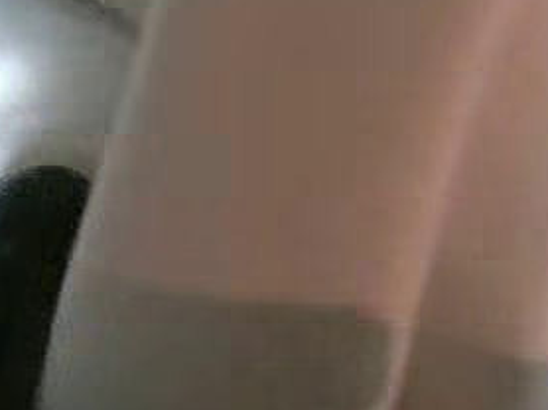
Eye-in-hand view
(1) Which of the point at (474, 314) or the point at (50, 117) is the shorter distance from the camera?
Solution: the point at (474, 314)
(2) depth from camera for the point at (225, 318)
Solution: 6.2 centimetres
(3) 3.2 centimetres: is the point at (190, 332) farther than that from the camera? Return a boolean.
Solution: true
(4) Length of the straight line joining the point at (280, 314) and the point at (68, 409)?
Solution: 1.8 centimetres
(5) What distance separates the point at (539, 340) from the camera?
Solution: 6.5 centimetres
(6) What distance separates the point at (68, 409) from the camera?
Solution: 6.1 centimetres
(7) For the log: distance between the point at (50, 117) and the point at (190, 332)?
Solution: 4.1 centimetres
(8) How far are the point at (539, 340) and the point at (474, 314) from each other?
Solution: 0.5 centimetres
